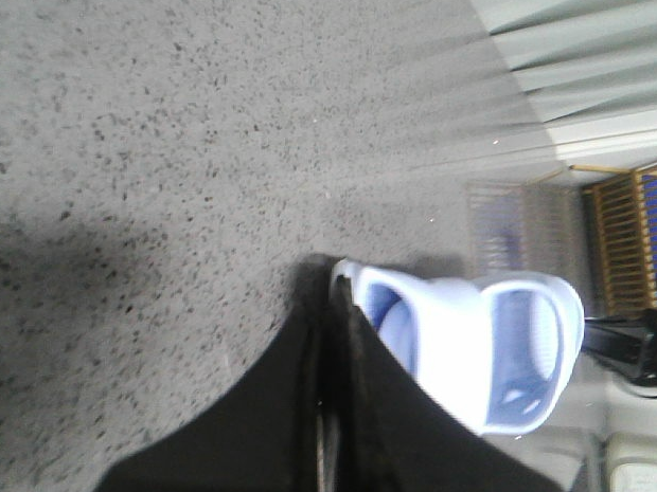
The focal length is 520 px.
Give the 3D distance separating the spot at pixel (77, 267) and the spot at pixel (236, 262). I need it in metres.
=> 0.069 m
Which is closer to the camera if you compare the spot at pixel (77, 267) and the spot at pixel (649, 220)?
=> The spot at pixel (77, 267)
How far does the camera sit from the spot at pixel (629, 170)? I need it in metres.
=> 1.347 m
How far from the camera would you say the spot at pixel (337, 416) is? I need it in metres.
=> 0.102 m
Find the real distance, not the image one, between the spot at pixel (337, 416) and the spot at pixel (649, 220). I need it in metres.
=> 1.456 m
Any idea how far the spot at pixel (51, 249) is from the spot at pixel (629, 170)? I need it in metres.
=> 1.489 m
